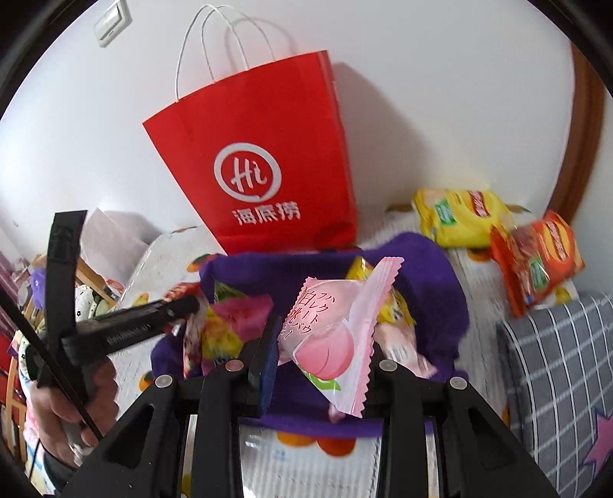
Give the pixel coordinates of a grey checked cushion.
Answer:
[556, 368]

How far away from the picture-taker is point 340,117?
0.297 meters

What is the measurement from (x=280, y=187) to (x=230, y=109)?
111 millimetres

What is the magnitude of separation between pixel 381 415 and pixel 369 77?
35.5 cm

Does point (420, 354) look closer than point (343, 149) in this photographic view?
Yes

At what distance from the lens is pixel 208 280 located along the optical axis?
33.2 cm

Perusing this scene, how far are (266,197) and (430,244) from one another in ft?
0.706

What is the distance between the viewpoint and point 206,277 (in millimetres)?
333

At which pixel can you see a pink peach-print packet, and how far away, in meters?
(333,330), 0.098 meters

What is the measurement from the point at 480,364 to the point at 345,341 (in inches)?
8.69

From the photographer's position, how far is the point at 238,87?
17.7cm

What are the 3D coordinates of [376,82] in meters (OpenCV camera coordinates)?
(0.090, -0.245, 0.247)

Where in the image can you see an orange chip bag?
(536, 261)

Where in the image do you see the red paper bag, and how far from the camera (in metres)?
(261, 165), 0.248 metres

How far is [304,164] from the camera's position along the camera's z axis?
24.5 centimetres

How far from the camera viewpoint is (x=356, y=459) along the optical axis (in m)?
0.167

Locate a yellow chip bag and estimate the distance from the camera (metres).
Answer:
(460, 218), 0.283 metres

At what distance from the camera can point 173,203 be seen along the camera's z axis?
0.459 meters

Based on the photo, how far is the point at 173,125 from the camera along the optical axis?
20.7 cm

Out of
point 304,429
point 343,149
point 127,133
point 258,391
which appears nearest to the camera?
point 258,391

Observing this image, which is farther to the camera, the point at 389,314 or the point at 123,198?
the point at 123,198

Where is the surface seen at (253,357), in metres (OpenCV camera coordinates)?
(-0.023, 0.038, 0.085)
